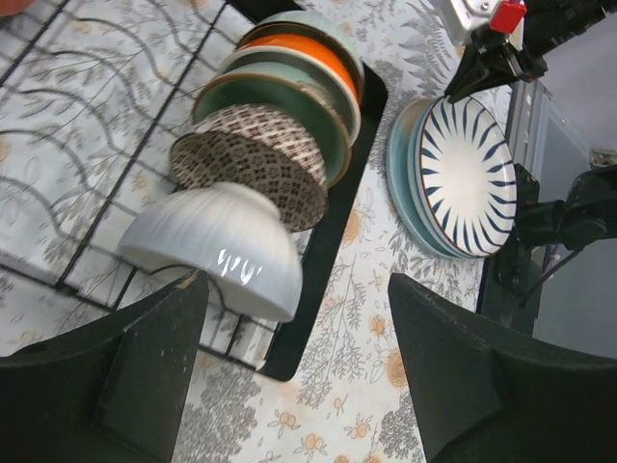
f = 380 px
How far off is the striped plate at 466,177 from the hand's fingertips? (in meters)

Approximately 0.424 metres

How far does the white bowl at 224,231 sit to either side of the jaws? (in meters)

0.040 metres to the left

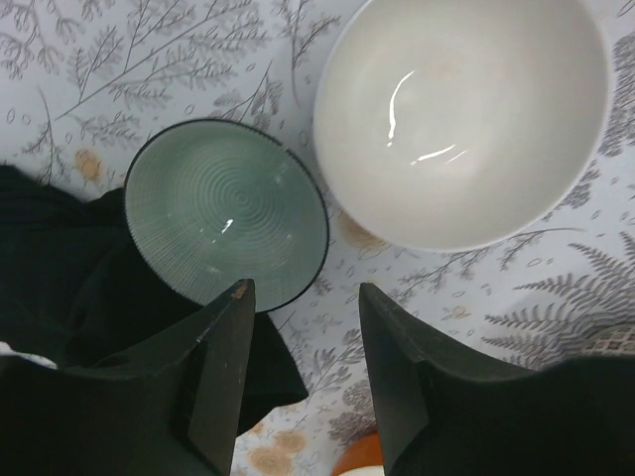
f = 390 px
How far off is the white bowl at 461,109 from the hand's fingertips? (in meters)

Approximately 0.142 metres

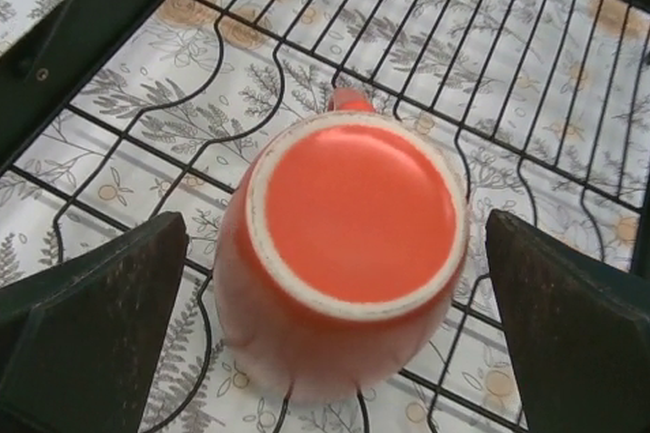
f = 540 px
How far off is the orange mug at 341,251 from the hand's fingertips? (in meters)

Approximately 0.019 metres

